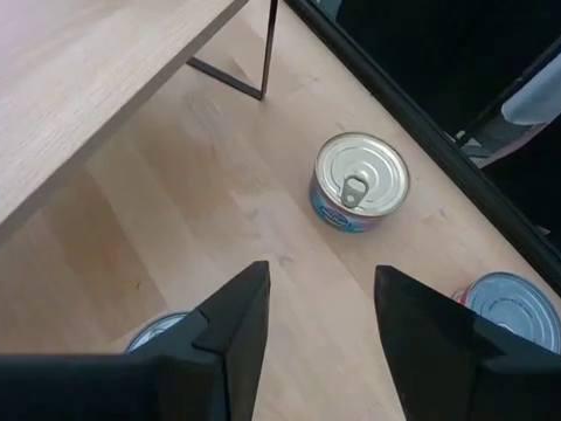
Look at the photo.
**Question:** Determine whether the spot at column 537, row 239 is positioned at a distance of less than 10 in from the camera.
**Answer:** No

**Question:** Determine whether the spot at column 478, row 229 is positioned at a distance of less than 20 in from the camera.
**Answer:** Yes

**Question:** Determine whether the spot at column 104, row 88 is positioned at a distance of less than 14 in from the camera.
**Answer:** Yes

